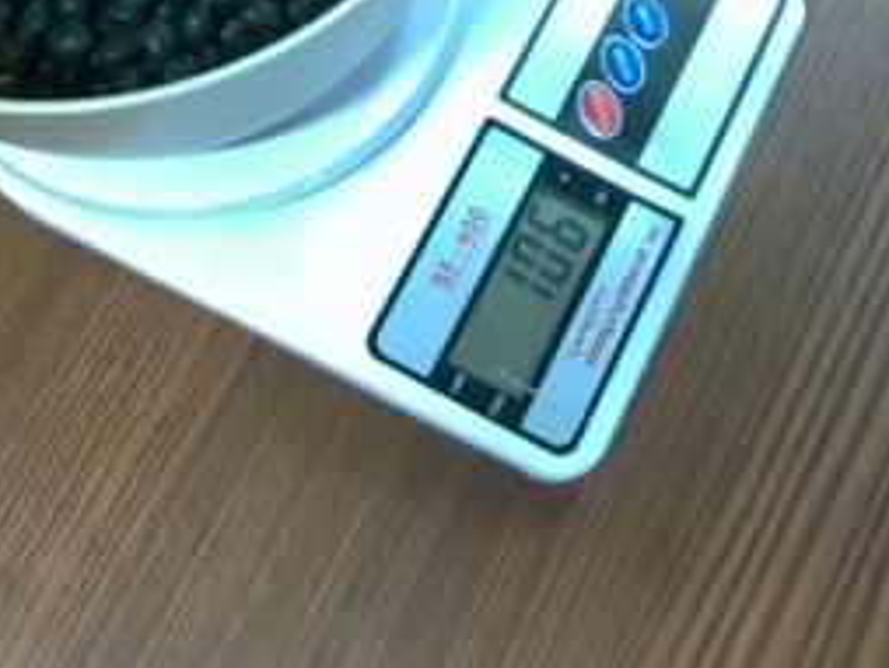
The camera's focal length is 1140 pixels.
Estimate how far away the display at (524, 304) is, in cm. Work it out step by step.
Actual span ≈ 4.9 cm
Edge pixels: (487, 380), (574, 205)
Span in the image = √((574 - 487)² + (380 - 205)²) = 195 px
Distance from the camera = focal length · actual span / span in the image = 1140 · 4.9 / 195 = 28.6 cm
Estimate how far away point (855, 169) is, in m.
0.31
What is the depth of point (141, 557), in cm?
27.9
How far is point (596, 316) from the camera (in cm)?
27.7
